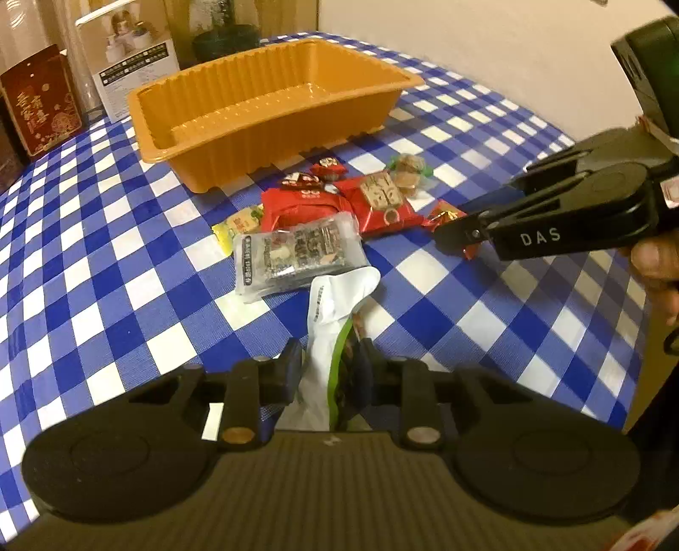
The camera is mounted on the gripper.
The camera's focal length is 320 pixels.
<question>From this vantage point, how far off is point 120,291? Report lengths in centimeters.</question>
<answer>Approximately 20 centimeters.</answer>
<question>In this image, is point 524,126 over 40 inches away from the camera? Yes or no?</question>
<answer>No</answer>
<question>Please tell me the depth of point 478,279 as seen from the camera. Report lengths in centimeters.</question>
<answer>It's about 21 centimeters away.</answer>
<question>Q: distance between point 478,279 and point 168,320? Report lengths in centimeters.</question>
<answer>About 21 centimeters, straight-line.</answer>
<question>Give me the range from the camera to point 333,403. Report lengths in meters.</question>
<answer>Point 333,403 sits about 0.12 meters away.</answer>
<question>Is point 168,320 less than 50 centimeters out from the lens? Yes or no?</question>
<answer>Yes</answer>
